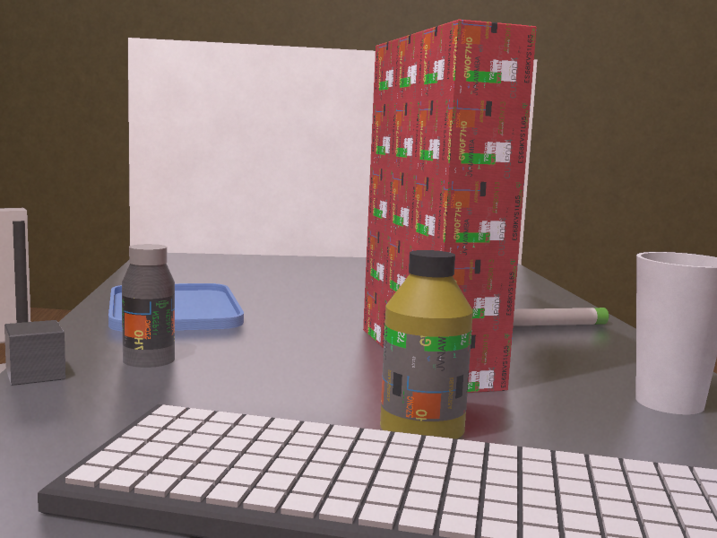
Let me know the depth of pixel (480, 485). In inches, please. No need to be exact. Answer in JSON.
Answer:
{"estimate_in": 16}
In terms of distance from the camera, by what margin does the marker at (560, 316) exceed the cube at (35, 351) in inches? No need to be exact. Answer in JSON.
Answer:
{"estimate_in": 10}
In this image, which is closer: the keyboard at (367, 484) or pixel (229, 336)? Answer in JSON.
Answer:
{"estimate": "keyboard at (367, 484)"}
What's the distance from my viewpoint to the bottle at (148, 308) in inches? No need to be exact. Answer in JSON.
Answer:
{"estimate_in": 24}
Would you say pixel (367, 140) sits under 100 inches away from the camera? Answer in JSON.
Answer:
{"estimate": true}
What's the camera depth reading for pixel (73, 474) in inches? No need to be exact. Answer in JSON.
Answer:
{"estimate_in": 15}
Who's farther from the camera here, pixel (149, 348) or pixel (263, 421)? Answer in JSON.
Answer:
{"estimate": "pixel (149, 348)"}
